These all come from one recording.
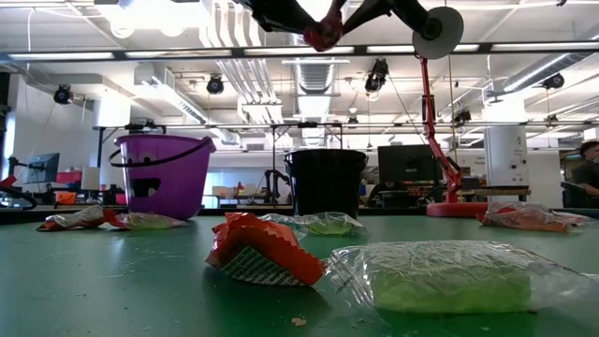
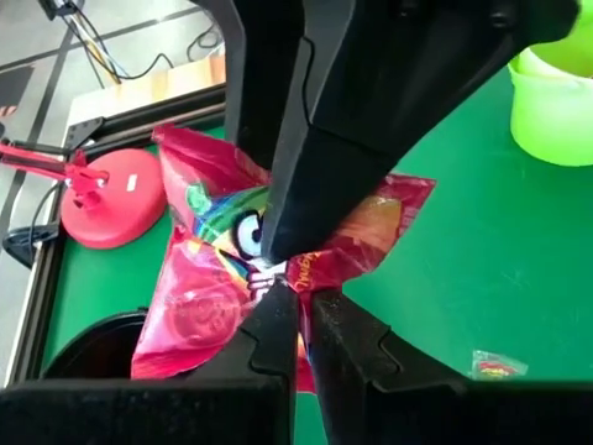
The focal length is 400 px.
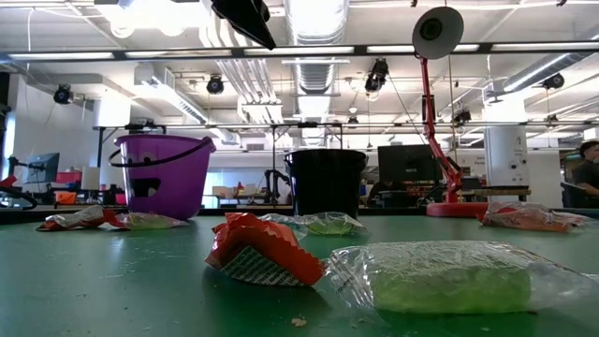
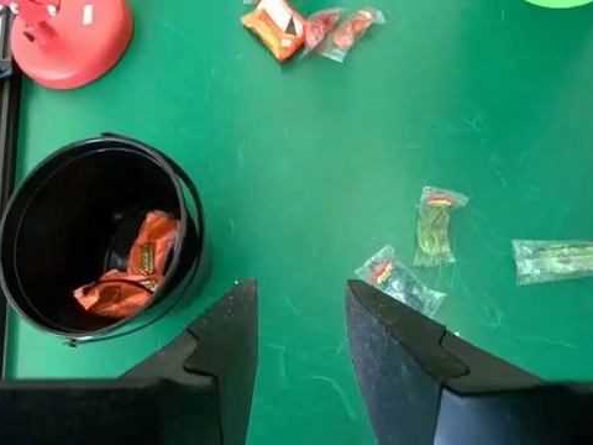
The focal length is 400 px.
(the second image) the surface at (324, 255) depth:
10.6 cm
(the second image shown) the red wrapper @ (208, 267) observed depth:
11.6 cm
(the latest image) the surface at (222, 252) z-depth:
37.6 cm
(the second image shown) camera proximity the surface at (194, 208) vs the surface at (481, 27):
the surface at (481, 27)
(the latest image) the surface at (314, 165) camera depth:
39.1 cm
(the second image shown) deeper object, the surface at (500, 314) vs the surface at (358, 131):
the surface at (500, 314)
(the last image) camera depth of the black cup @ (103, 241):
37.2 cm
